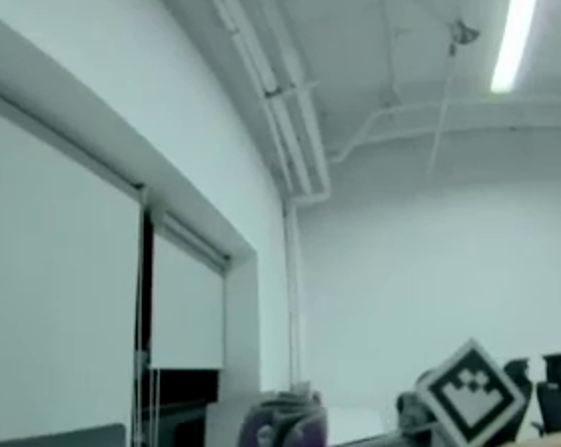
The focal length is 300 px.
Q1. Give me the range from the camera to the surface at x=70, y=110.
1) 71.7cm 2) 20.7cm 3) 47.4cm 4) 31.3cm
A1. 1

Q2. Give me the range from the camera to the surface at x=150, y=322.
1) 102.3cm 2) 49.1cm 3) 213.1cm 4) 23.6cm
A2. 1

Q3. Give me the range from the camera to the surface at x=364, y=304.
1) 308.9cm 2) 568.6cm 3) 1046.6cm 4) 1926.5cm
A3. 1

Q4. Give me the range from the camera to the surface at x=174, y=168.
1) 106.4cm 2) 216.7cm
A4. 1

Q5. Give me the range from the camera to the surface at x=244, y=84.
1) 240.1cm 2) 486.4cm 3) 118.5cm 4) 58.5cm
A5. 1

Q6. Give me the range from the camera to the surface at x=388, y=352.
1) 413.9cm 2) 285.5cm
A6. 2

